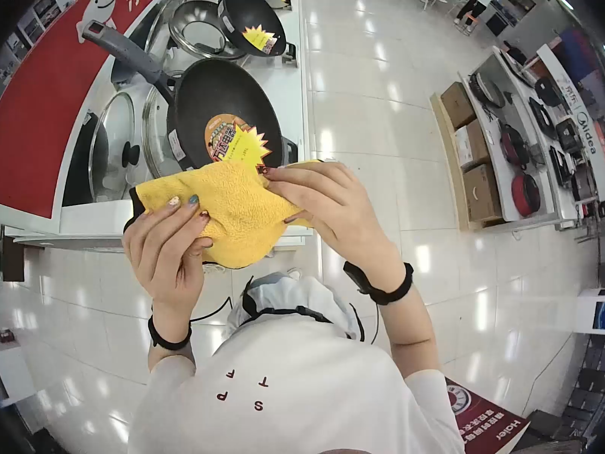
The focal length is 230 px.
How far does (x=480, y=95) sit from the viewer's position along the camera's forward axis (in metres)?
1.37

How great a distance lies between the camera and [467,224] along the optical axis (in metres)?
1.69

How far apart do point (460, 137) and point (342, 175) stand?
84.29 inches

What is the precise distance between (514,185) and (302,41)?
1.77m

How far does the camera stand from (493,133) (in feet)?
4.27

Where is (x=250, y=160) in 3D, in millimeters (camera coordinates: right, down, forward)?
(-128, -163, 544)

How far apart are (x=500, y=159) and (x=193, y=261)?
6.718 ft

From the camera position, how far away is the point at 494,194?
4.360 feet

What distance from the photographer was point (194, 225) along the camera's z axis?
0.19 meters

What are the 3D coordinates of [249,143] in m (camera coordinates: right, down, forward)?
(-0.135, -0.211, 0.551)

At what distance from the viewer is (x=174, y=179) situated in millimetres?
199

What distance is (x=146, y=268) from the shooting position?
0.18m

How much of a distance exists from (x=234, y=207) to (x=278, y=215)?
3.9 cm

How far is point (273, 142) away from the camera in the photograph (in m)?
0.58

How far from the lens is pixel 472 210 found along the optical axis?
157.8cm

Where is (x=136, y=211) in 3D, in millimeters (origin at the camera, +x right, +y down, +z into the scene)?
(-170, -16, 194)
